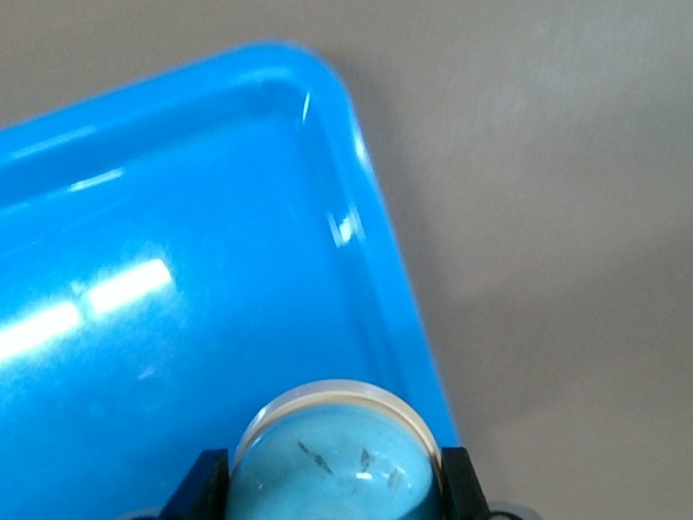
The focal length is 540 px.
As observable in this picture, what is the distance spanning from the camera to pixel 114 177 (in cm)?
25.9

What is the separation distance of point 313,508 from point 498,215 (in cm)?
16.9

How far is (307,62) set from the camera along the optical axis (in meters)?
0.221

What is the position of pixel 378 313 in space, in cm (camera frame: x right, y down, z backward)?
(1.4, 2.3, -23.3)

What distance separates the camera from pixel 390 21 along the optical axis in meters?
0.250

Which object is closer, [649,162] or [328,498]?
[328,498]

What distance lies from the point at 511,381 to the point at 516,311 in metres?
0.034

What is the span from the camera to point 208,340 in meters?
0.262

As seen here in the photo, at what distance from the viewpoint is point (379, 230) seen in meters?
0.225

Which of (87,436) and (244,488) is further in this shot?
(87,436)

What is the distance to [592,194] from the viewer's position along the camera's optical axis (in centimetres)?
24.9

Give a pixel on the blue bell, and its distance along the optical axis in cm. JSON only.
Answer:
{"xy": [338, 495], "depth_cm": 12.9}

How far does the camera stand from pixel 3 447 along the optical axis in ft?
0.896

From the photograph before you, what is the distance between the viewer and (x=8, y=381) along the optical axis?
0.270 m

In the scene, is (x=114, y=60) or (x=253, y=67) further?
(x=114, y=60)

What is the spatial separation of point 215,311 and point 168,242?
0.131ft

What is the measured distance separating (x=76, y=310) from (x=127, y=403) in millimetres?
52

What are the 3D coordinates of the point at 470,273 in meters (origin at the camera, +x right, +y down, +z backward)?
(0.060, 0.006, -0.256)
